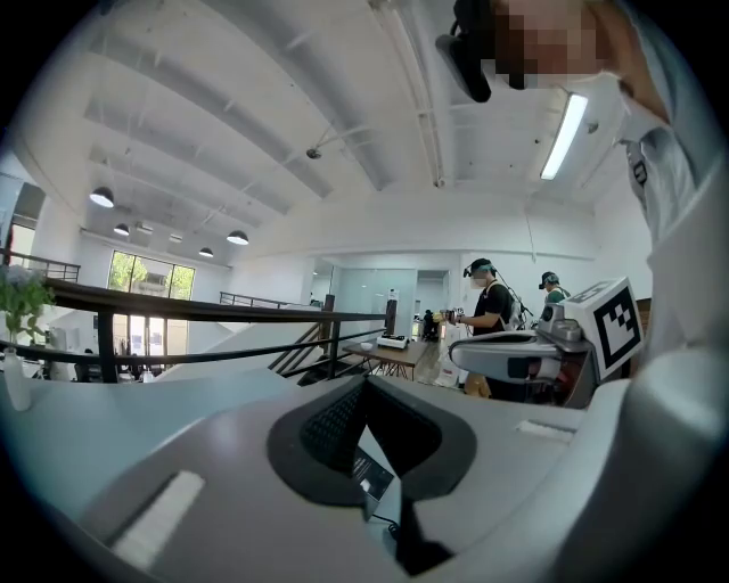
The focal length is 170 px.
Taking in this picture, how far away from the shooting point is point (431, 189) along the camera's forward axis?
276.7 centimetres

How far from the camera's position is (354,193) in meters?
3.494

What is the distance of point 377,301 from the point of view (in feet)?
15.788

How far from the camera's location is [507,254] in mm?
2159

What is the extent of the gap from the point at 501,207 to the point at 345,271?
4316 millimetres

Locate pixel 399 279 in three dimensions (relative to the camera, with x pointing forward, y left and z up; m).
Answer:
(4.644, -0.984, 0.284)

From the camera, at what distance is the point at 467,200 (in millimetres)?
2462

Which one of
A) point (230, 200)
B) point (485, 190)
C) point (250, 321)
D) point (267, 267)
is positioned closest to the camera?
point (250, 321)

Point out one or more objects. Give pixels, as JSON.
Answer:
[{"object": "phone", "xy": [375, 473]}]

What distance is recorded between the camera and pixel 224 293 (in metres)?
5.369

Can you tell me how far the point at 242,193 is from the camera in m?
3.276

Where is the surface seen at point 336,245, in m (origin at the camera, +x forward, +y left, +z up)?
(3.526, 0.566, 0.941)

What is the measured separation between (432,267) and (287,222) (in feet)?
13.606

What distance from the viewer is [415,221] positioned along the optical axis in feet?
9.345

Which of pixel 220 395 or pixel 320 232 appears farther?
pixel 320 232

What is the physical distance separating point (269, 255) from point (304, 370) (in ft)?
14.617

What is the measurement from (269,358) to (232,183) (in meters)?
3.894

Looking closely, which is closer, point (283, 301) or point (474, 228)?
point (474, 228)
